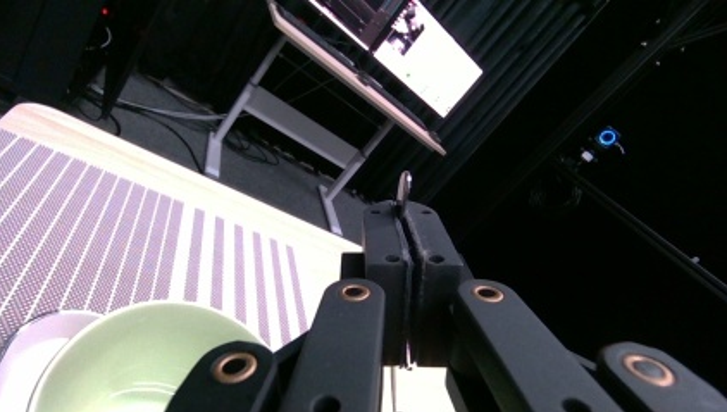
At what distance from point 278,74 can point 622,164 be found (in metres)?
1.716

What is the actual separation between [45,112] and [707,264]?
1.608 meters

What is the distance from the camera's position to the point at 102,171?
350 mm

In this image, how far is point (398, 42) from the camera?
1.928 m

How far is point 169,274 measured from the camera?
312 mm

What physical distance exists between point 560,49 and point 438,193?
1.633 metres

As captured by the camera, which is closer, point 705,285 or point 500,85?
point 705,285

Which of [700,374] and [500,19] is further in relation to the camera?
[500,19]

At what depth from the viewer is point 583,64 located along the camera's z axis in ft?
4.911

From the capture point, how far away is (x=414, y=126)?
1.877 m

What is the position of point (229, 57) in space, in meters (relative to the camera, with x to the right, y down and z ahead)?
(-0.750, -0.831, 2.092)

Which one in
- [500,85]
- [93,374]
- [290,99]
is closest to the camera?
[93,374]

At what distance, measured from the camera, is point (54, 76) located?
122.9 centimetres

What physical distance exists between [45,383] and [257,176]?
6.371ft

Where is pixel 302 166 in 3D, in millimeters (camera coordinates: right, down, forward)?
(-418, -269, 2556)

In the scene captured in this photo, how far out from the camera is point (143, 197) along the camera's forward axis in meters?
0.360

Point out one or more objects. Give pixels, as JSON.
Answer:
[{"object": "thin metal handle", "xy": [403, 183]}]

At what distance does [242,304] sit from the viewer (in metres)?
0.340
